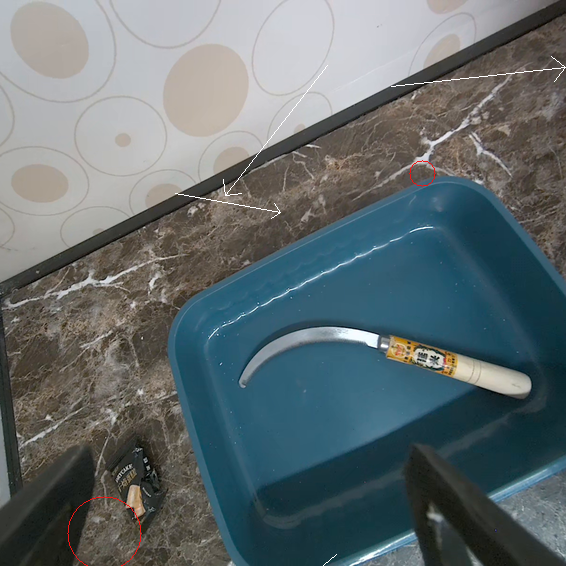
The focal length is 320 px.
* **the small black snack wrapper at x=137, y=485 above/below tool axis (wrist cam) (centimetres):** down by 24.4
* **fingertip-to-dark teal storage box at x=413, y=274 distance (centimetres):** 32.5
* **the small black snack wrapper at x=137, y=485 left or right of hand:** left
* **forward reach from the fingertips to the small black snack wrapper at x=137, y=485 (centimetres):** 14.7
